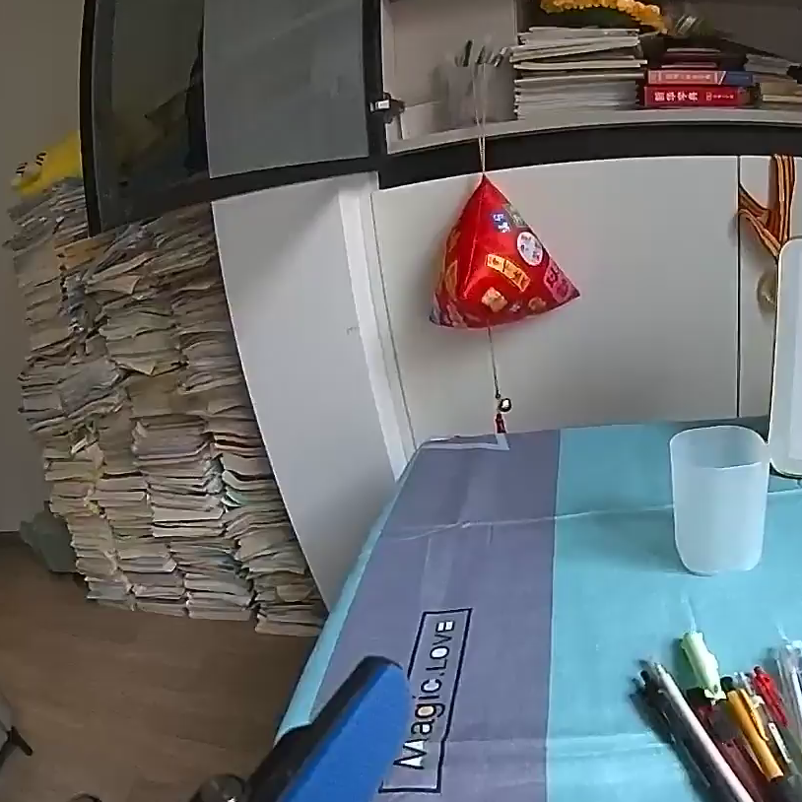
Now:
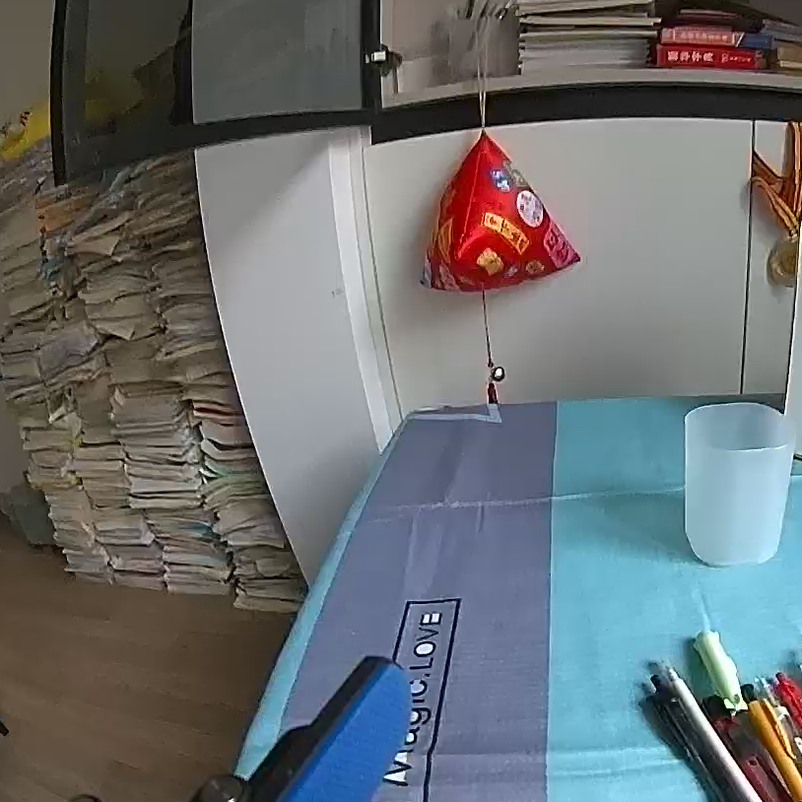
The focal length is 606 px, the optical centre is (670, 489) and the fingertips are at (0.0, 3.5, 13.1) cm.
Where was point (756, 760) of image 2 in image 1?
[733, 742]
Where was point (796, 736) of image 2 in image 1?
[770, 721]
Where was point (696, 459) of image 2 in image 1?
[682, 478]
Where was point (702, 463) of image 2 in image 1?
[688, 482]
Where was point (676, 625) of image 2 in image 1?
[666, 626]
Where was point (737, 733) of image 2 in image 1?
[716, 719]
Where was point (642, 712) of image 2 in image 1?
[633, 703]
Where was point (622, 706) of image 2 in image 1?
[616, 698]
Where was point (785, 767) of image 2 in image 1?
[759, 748]
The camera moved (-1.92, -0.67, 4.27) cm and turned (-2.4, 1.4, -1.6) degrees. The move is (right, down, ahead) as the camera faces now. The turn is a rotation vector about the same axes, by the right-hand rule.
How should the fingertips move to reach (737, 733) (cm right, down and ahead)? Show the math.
In image 1: (716, 719)
Lens distortion: small
Corrected for the turn = (716, 719) rotated by (2.4, -1.4, 1.6) degrees = (695, 691)
Parallax in x = 695 - 737 = -42 px
Pixels from centre = 695 - 670 = 25 px
Depth = (focal length * move right - pixels from centre * move ahead) / parallax = (606 * (-1.92) - 25 * 4.27) / (-42) = (-1163.52 - 106.75) / (-42) = -1270.27 / (-42) = 30.2 cm
Right of the camera ≈ 3.5 cm
Down from the camera ≈ 13.0 cm
Offset = (right, down, depth) - fingertips = (3.5, 13.0, 30.2) - (0.0, 3.5, 13.1) = (3.5, 9.5, 17.1) cm
If I closed now, would that point be between the fingertips? no
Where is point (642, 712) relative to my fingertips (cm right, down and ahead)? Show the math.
In image 1: (633, 703)
Lens distortion: small
Corrected for the turn = (633, 703) rotated by (2.4, -1.4, 1.6) degrees = (613, 674)
Parallax in y = 674 - 712 = -38 px
Pixels from centre = 674 - 489 = 185 px
Depth = (focal length * move down - pixels from centre * move ahead) / parallax = (606 * (-0.67) - 185 * 4.27) / (-38) = (-406.02 - 789.95) / (-38) = -1195.97 / (-38) = 31.5 cm
Right of the camera ≈ -1.5 cm
Down from the camera ≈ 12.2 cm
Offset = (right, down, depth) - fingertips = (-1.5, 12.2, 31.5) - (0.0, 3.5, 13.1) = (-1.5, 8.7, 18.4) cm
If I closed now, would that point be between the fingertips? no
